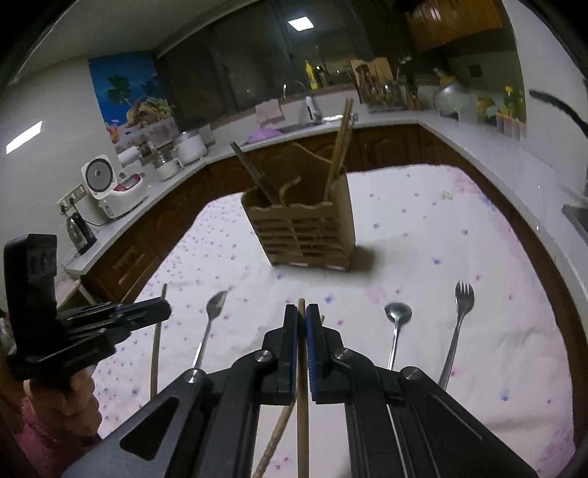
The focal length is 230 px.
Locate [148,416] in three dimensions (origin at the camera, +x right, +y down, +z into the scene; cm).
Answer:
(-4.1, 4.5, 3.9)

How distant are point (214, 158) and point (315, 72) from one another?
3.355 feet

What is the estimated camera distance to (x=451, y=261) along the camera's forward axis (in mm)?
285

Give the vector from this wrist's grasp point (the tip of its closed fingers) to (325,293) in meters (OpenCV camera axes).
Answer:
(0.037, 0.021, 0.188)

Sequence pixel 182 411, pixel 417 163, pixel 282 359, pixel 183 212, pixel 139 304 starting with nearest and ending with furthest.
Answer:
1. pixel 182 411
2. pixel 282 359
3. pixel 139 304
4. pixel 417 163
5. pixel 183 212

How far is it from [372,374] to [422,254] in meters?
0.307

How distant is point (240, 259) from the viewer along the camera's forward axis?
0.436m

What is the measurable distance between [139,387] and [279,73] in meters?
2.150

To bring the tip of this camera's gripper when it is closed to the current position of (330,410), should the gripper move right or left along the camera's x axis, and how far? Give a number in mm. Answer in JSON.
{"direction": "right", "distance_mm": 31}

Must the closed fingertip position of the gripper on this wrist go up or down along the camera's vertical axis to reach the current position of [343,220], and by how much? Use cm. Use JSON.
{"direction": "up", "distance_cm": 8.0}

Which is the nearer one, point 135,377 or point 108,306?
point 108,306

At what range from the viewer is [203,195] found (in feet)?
4.776

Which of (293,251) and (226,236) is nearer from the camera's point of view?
(293,251)

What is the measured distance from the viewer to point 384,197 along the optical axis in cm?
47.1

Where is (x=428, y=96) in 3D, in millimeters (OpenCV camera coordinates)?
(965, -1155, 1176)

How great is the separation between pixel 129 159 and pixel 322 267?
1847 millimetres

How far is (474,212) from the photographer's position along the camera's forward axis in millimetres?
342

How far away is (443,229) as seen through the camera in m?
0.340

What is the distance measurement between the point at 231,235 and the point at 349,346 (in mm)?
384

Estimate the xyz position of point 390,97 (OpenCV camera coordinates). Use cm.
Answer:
(62.7, -106.4, 119.3)

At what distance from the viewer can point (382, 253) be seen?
34.5 centimetres

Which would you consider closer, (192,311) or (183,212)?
(192,311)

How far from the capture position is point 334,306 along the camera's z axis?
29.5cm

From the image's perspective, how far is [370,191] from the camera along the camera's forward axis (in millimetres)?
507

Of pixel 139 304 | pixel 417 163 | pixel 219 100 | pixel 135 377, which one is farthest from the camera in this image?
pixel 219 100

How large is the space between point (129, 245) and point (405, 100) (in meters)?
1.919

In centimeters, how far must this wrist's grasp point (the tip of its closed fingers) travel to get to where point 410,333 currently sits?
17.4
